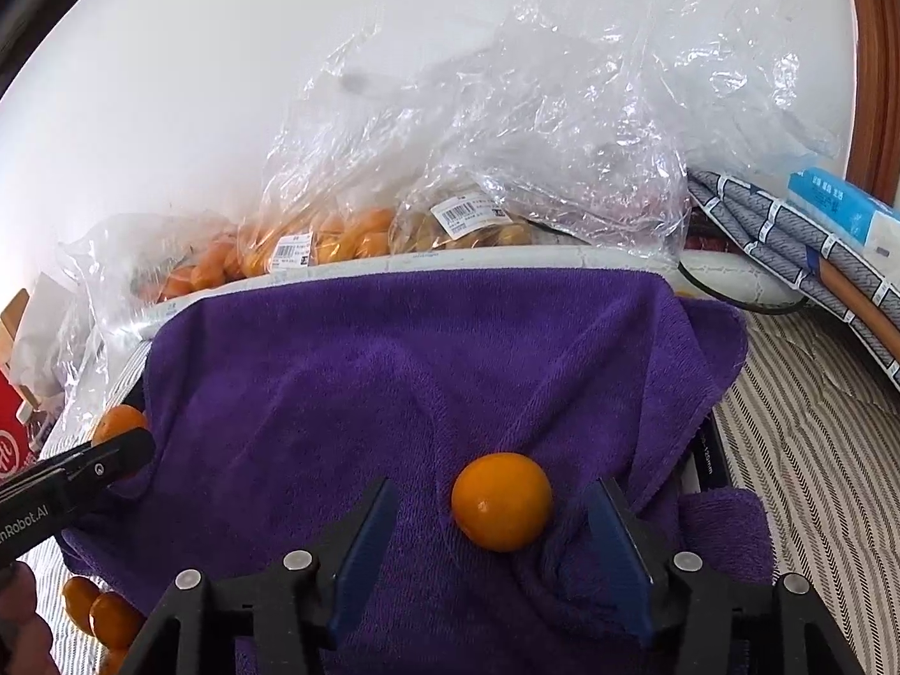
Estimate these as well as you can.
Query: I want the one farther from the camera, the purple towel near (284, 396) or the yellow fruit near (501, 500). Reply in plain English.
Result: Depth comparison of the purple towel near (284, 396) and the yellow fruit near (501, 500): the farther is the purple towel.
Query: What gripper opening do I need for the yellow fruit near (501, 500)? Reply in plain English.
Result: A gripper closing on the yellow fruit near (501, 500) needs an opening of about 3.3 cm.
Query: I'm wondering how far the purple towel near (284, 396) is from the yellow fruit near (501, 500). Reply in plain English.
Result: The estimated distance from the purple towel near (284, 396) to the yellow fruit near (501, 500) is 14.7 cm.
